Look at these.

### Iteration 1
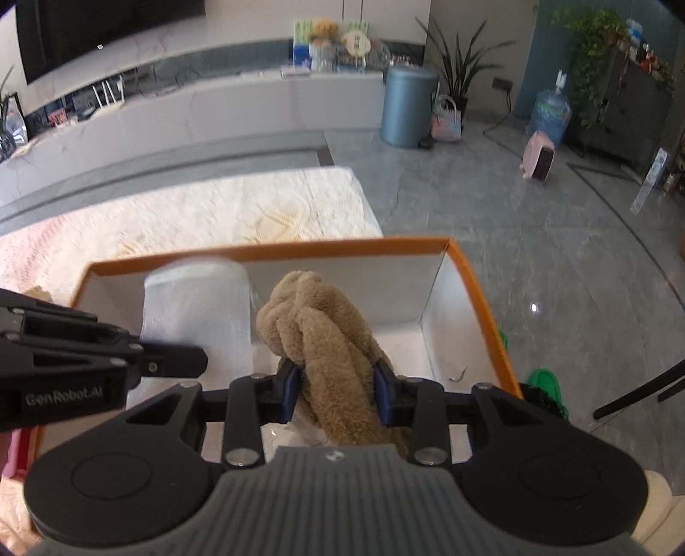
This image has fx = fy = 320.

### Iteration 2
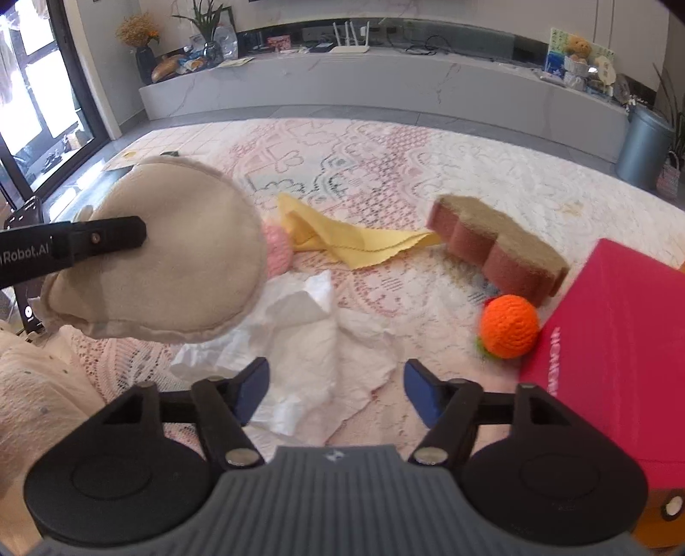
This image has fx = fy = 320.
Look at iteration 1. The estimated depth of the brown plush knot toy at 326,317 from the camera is 122 mm.
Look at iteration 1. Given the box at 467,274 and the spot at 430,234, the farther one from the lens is the spot at 430,234.
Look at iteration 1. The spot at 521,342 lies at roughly 788 mm from the camera.
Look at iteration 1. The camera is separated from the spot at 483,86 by 1591 mm.
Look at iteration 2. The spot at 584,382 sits 102 mm from the camera.
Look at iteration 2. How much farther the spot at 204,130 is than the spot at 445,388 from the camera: 424 mm.
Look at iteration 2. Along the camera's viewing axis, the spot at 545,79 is 1035 mm out.
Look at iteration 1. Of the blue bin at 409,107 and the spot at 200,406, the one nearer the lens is the spot at 200,406.
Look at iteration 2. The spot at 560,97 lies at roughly 1017 mm from the camera.
